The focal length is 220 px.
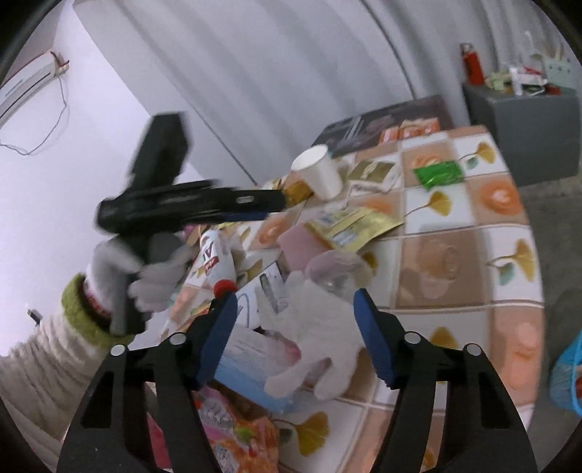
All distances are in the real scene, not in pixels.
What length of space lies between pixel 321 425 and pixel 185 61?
1.57 m

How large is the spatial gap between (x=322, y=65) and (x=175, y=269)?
1.05 metres

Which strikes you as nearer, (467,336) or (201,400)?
(467,336)

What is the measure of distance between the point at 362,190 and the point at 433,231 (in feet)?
0.53

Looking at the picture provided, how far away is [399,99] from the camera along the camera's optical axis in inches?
28.74

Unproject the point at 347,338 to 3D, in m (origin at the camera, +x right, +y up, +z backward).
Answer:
(0.045, -0.089, -0.184)

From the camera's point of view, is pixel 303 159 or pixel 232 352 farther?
pixel 303 159

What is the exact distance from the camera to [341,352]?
0.18m

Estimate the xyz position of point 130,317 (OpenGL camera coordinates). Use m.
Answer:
(-0.154, -0.072, -0.155)

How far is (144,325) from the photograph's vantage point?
0.539ft

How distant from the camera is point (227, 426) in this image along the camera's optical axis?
18.5 cm

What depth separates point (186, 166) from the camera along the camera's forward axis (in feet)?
3.70

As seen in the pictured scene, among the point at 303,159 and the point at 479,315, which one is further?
the point at 303,159

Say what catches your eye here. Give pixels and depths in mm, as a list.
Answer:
- white glove (320, 338): 187 mm

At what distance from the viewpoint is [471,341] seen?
13.7 cm

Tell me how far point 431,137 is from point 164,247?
446 millimetres

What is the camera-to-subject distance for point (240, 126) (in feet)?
3.83

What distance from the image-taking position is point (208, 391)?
213mm
